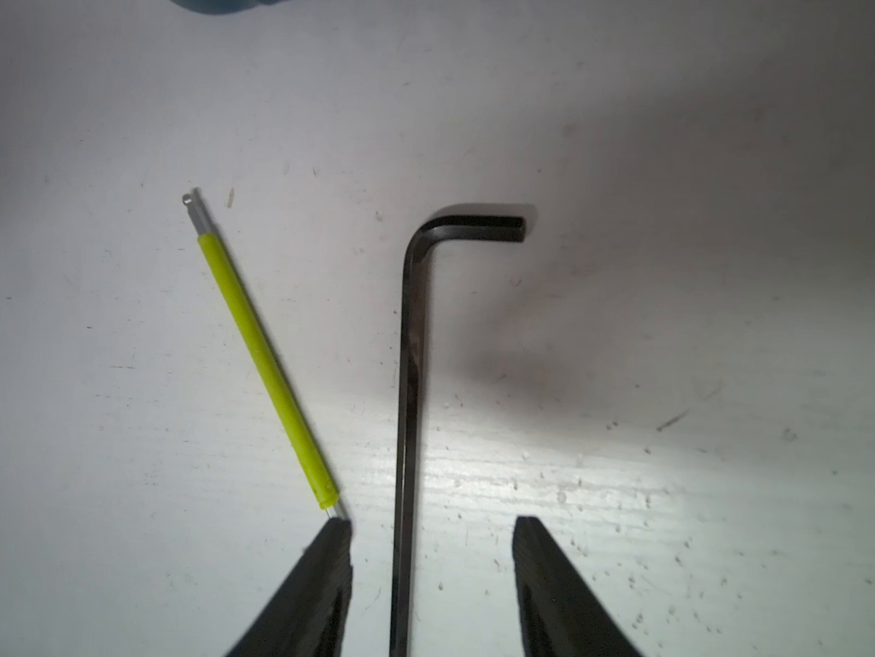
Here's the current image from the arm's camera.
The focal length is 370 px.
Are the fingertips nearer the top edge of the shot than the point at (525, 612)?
Yes.

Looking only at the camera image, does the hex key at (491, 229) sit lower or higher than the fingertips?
The hex key at (491, 229) is higher in the camera image.

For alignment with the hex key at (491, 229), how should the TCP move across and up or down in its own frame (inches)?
You'd move 0.8 inches right and 2.3 inches up.

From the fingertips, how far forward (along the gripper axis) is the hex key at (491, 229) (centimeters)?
6.3 centimeters in the pointing direction.

